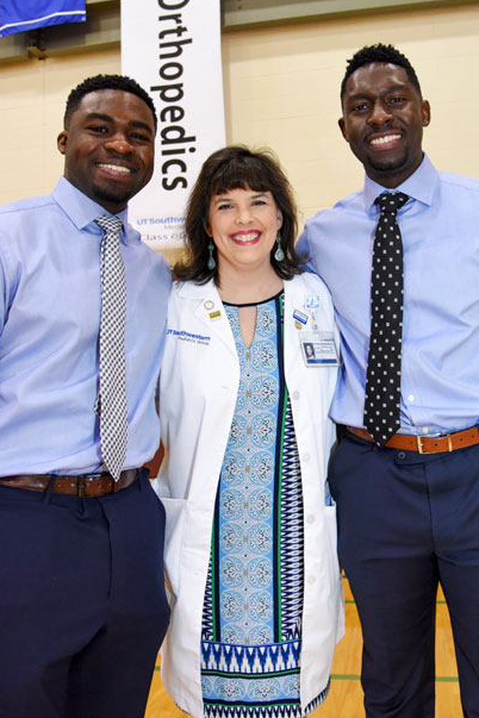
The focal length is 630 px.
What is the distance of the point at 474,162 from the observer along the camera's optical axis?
4.54 meters

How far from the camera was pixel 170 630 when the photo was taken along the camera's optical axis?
1.80 m

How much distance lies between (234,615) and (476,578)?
2.16 ft

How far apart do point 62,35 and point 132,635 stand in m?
4.97

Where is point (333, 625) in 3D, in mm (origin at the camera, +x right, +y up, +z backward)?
(269, -768, -1811)

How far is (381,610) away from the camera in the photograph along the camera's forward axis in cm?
175

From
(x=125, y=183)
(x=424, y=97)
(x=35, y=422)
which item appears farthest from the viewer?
(x=424, y=97)

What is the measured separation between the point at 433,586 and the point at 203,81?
12.7 feet

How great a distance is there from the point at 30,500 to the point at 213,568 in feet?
1.92

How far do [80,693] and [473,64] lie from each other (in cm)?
467

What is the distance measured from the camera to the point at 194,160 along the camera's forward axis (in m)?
4.44

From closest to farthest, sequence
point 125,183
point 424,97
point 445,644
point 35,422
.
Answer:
point 35,422 < point 125,183 < point 445,644 < point 424,97

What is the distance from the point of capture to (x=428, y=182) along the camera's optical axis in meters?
1.83

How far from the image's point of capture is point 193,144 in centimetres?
446

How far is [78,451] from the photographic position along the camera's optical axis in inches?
58.9

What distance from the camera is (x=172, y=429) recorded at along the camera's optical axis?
73.7 inches

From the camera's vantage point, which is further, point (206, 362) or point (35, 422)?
point (206, 362)

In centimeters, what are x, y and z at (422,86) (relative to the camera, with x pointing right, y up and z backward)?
(133, 199, -460)

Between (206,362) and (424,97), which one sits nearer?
(206,362)

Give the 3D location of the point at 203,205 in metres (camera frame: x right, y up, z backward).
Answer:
(-0.12, 0.49, -2.04)

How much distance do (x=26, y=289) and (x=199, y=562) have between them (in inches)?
34.0

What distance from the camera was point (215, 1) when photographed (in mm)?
4517

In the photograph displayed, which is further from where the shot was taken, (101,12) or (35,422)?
(101,12)
